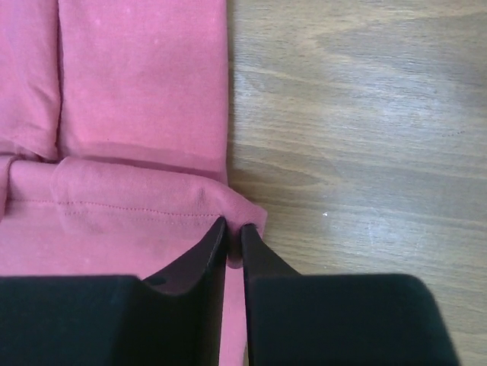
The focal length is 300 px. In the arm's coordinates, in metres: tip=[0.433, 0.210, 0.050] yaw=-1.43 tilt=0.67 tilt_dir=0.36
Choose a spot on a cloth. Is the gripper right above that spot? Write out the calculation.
Cloth: at (114, 102)
Going straight down, the gripper lands at: (233, 224)
Error right in the picture ~ -0.071 m
Error up in the picture ~ 0.062 m
Picture right, in the arm's axes = (cos(yaw), sin(yaw)) = (cos(-1.43), sin(-1.43)) = (0.140, -0.990)
Picture up, in the arm's axes = (-sin(yaw), cos(yaw)) = (0.990, 0.140)
Move = error right * picture right + error up * picture up = -0.071 * (0.140, -0.990) + 0.062 * (0.990, 0.140) = (0.051, 0.079) m
Goal = tip + move = (0.433, 0.210) + (0.051, 0.079) = (0.484, 0.289) m
Distance to move = sqrt(0.051**2 + 0.079**2) = 0.094 m
Lined up (within 0.02 m)? 0.094 >= 0.02, so no
